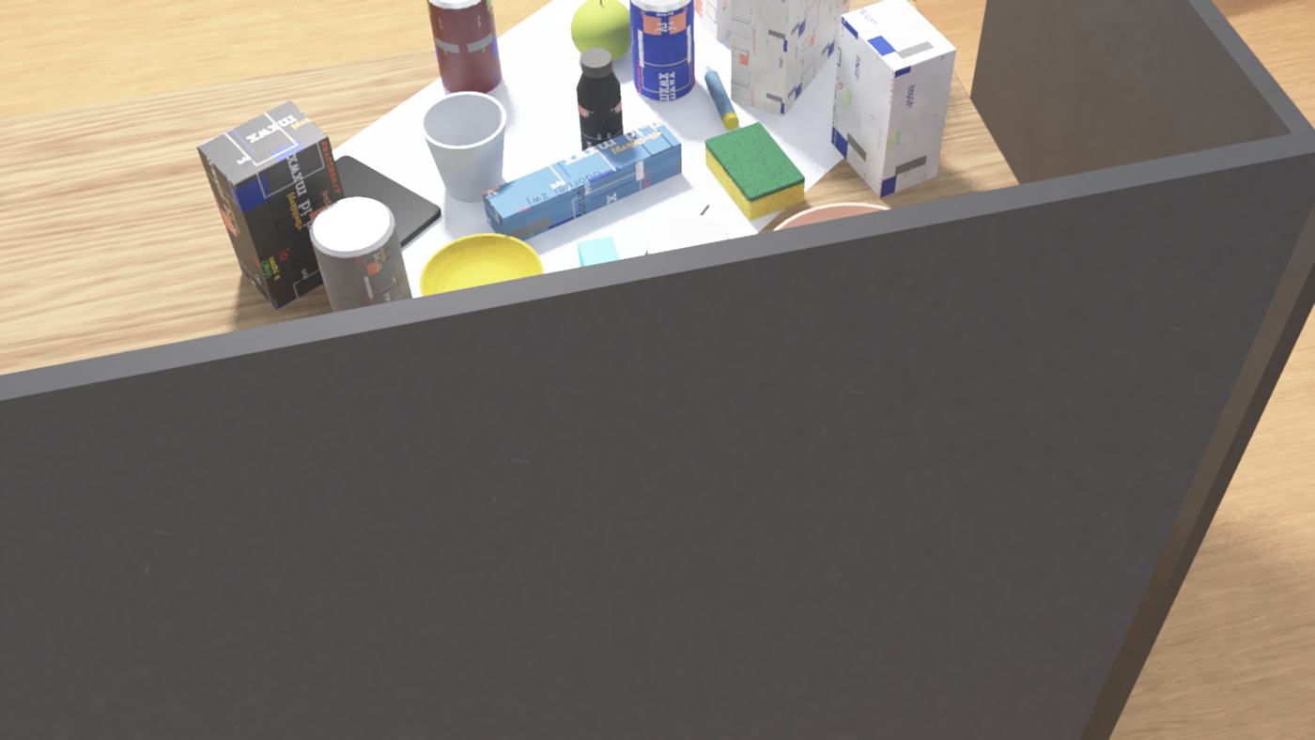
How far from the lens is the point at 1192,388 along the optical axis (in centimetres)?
110.7

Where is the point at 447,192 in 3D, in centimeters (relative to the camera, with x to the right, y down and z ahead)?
(-21.0, -17.8, 144.1)

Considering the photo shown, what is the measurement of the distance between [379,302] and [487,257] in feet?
0.42

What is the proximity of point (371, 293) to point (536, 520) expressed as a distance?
0.34 meters

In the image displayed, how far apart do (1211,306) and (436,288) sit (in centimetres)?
68.0

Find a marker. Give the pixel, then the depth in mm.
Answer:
[720, 99], 1500 mm

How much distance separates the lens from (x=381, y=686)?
3.829ft

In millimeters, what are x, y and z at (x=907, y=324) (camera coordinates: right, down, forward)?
(168, -31, 967)

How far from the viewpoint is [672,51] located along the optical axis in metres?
1.47

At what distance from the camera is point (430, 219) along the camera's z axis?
1.41 meters

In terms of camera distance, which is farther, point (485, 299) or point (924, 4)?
point (924, 4)

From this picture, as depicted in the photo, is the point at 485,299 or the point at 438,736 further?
the point at 438,736

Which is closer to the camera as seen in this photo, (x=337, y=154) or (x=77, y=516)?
(x=77, y=516)

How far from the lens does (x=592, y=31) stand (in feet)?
5.00

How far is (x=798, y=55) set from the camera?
1.47 meters

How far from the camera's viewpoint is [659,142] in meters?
1.42

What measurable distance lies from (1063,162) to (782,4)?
1.366 feet

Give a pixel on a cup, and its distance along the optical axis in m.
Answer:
[463, 129], 1.440 m

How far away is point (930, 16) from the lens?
3.00 meters
